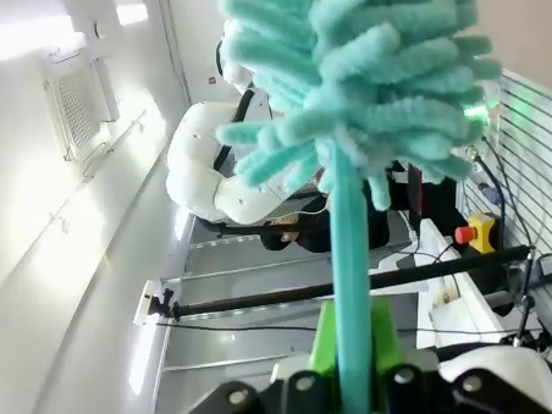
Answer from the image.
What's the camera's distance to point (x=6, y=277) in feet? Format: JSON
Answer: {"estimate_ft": 6.2}
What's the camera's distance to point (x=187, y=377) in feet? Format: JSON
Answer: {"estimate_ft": 10.5}
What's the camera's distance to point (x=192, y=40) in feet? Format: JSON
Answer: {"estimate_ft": 18.7}
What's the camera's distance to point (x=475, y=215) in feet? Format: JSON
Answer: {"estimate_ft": 3.2}
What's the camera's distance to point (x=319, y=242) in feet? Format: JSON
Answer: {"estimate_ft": 10.0}
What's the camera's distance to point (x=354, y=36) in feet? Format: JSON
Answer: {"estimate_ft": 0.3}
